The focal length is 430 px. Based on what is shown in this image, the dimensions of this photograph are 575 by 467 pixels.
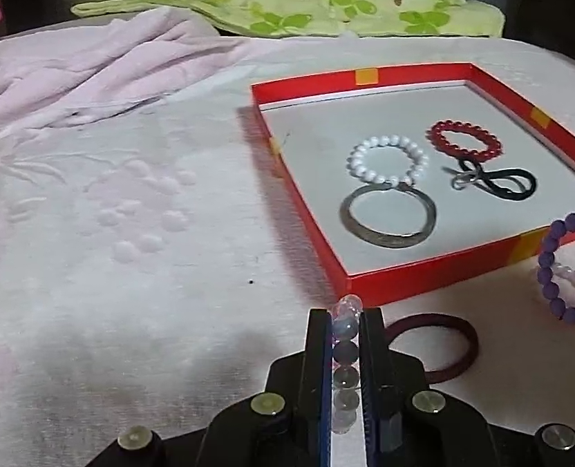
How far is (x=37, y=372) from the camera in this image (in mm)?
208

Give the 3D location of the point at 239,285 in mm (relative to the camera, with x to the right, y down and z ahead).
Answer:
(-30, 32, 259)

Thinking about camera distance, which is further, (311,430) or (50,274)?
(50,274)

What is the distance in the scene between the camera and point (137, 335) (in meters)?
0.230

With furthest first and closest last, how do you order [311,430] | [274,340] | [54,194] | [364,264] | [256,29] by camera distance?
1. [256,29]
2. [54,194]
3. [364,264]
4. [274,340]
5. [311,430]

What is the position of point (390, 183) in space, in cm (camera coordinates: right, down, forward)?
(7.5, -3.7, 30.4)

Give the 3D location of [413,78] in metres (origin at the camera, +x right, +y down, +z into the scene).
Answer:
(0.139, -0.174, 0.437)

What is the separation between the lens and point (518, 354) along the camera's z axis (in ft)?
0.667

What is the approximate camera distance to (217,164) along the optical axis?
0.351 m

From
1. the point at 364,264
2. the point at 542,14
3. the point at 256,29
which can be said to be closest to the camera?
the point at 364,264

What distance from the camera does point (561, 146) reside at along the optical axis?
13.22 inches

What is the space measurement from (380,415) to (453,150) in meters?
0.305

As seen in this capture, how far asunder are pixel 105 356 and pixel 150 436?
0.569ft

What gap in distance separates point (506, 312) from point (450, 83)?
1.058 feet

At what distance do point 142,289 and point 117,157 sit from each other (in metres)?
0.168

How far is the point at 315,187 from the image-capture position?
1.031ft

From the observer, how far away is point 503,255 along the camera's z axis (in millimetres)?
238

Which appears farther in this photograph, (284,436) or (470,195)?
(470,195)

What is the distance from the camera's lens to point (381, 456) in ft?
0.220

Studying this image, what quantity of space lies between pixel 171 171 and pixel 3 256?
160mm

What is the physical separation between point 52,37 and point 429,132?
21.47 inches

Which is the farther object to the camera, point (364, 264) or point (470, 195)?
point (470, 195)

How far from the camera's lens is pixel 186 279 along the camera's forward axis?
26.2cm
